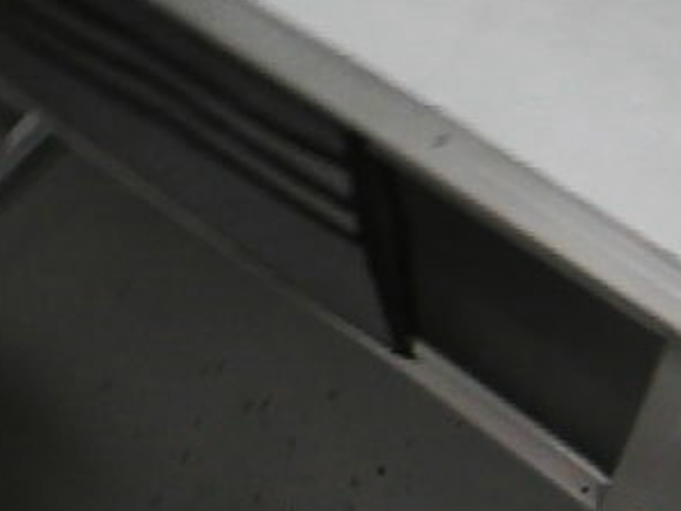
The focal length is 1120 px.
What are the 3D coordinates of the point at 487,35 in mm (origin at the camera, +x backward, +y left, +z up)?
(-319, -42, 63)

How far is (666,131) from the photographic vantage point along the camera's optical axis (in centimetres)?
29.6

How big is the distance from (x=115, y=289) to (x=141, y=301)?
3.3 centimetres

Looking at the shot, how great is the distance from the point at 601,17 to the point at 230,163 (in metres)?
0.338

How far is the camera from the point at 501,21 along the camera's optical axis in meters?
0.315

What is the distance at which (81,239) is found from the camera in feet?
4.288

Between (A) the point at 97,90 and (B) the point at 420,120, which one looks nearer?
(B) the point at 420,120

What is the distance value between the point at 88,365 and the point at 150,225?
17.2 centimetres

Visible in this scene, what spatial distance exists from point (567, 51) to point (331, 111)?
0.082m

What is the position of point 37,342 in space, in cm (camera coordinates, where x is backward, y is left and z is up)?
(-126.2, 32.7, -9.6)

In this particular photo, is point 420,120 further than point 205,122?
No

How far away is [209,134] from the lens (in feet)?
1.941

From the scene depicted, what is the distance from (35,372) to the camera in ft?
4.094

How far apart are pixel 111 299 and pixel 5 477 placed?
0.710 feet

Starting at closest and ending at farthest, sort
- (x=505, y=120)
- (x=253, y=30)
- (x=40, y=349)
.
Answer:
1. (x=505, y=120)
2. (x=253, y=30)
3. (x=40, y=349)

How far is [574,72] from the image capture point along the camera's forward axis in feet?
1.007

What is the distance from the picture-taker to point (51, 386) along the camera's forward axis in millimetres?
1239

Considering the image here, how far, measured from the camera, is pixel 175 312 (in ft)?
4.114

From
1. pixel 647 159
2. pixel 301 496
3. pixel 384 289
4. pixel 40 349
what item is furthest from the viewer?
pixel 40 349

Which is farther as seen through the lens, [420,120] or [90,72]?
[90,72]

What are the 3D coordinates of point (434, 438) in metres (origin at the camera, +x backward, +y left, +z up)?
(-1.150, -0.097, -0.190)

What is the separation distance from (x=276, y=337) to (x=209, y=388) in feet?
0.288

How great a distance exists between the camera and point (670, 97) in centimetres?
29.3
